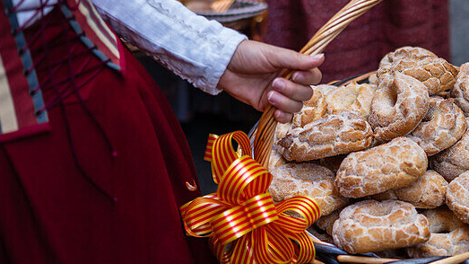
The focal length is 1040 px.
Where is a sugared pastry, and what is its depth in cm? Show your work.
Location: (378, 227)
Edge pixels: (331, 230), (429, 224)
Size in pixels = √((429 - 331)² + (230 - 224)²) = 98 px
Actual size ≈ 11.1 cm
Distance = focal length × actual size / size in pixels = 1040 × 11.1 / 98 = 117.8 cm
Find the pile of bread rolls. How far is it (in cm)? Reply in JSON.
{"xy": [423, 156], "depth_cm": 125.6}
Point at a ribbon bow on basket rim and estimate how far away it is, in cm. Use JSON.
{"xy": [249, 215], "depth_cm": 110.0}
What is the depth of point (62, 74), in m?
1.02
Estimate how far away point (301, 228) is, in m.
1.10
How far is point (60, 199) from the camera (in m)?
1.02
